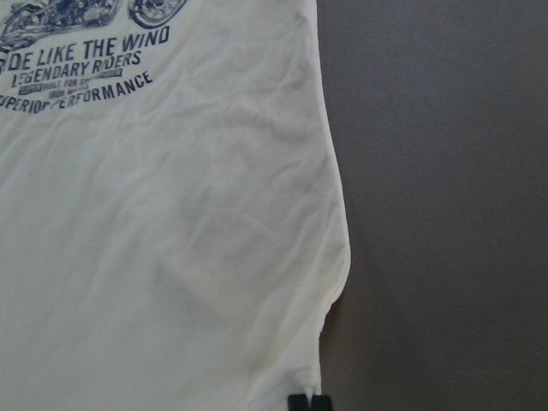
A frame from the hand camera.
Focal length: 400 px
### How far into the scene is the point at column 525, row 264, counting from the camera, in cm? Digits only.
20.4

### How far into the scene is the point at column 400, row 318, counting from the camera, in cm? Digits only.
20.6

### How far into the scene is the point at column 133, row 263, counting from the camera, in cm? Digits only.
24.1

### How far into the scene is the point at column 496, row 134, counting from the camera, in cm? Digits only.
22.9

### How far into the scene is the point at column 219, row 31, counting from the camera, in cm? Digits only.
29.2

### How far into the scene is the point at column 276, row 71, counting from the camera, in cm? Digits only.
27.1

